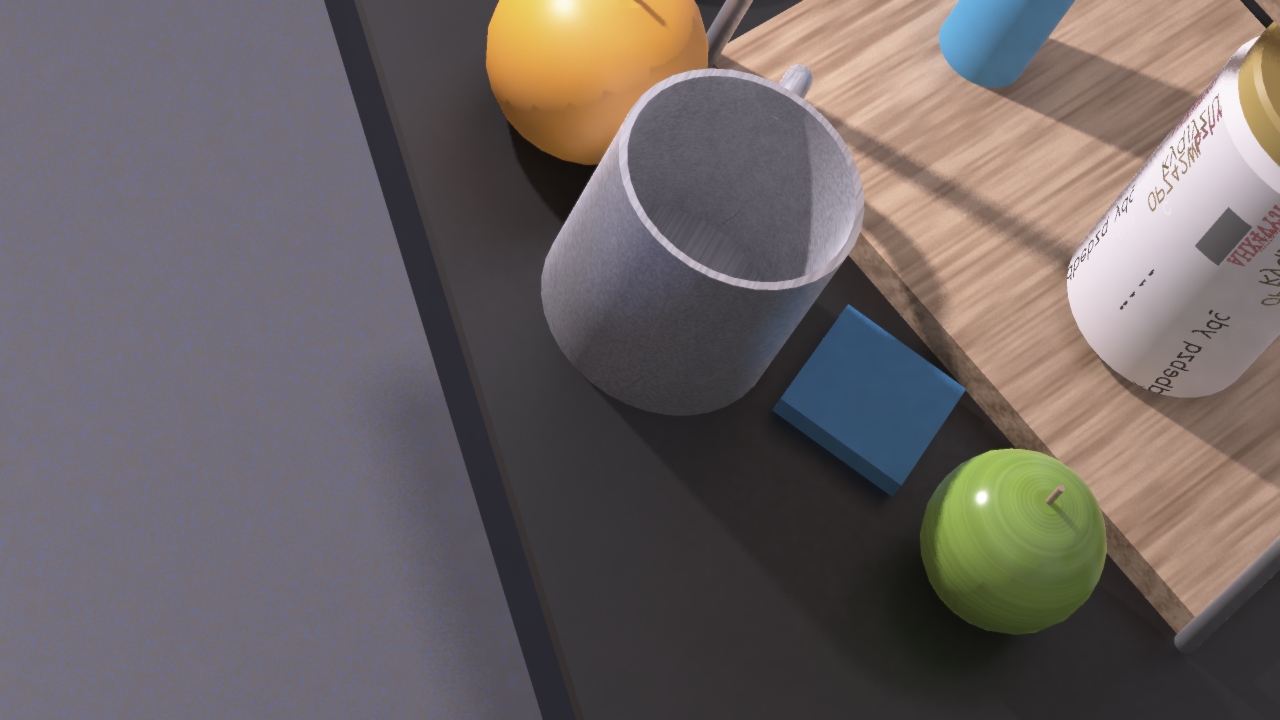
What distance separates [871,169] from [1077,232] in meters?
0.083

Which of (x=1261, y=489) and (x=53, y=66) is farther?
(x=53, y=66)

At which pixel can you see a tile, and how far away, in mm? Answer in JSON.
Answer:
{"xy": [869, 400], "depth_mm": 1243}

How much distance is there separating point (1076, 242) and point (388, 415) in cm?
88.5

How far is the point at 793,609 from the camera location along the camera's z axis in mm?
1198

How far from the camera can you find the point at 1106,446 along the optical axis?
4.135 feet

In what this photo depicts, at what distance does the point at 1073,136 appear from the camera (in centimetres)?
133.0

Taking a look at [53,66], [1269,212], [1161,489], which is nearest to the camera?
[1269,212]

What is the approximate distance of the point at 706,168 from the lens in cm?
124.1

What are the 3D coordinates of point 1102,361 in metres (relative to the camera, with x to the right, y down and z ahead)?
(0.170, 0.001, 1.280)

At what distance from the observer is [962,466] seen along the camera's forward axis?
120.1cm

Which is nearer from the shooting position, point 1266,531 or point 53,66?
point 1266,531

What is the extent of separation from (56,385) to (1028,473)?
39.23 inches

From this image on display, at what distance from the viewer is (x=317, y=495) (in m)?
2.082

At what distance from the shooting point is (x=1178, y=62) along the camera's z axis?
1.368 meters

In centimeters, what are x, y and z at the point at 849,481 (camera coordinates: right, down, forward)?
(7.4, 4.3, 123.3)

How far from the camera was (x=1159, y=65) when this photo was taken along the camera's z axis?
1364mm

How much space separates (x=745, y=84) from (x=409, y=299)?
39.14 inches
